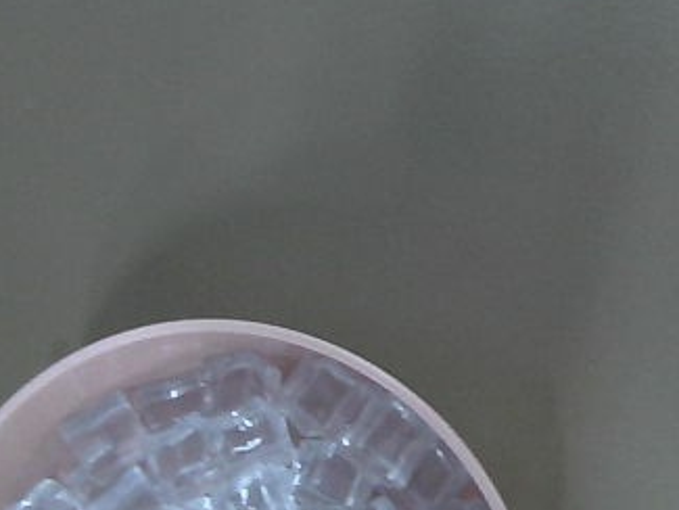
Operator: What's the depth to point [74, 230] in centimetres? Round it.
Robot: About 42cm.
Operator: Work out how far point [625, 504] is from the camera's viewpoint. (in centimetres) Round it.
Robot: About 36cm.
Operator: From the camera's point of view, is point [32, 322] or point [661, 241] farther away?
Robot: Point [32, 322].
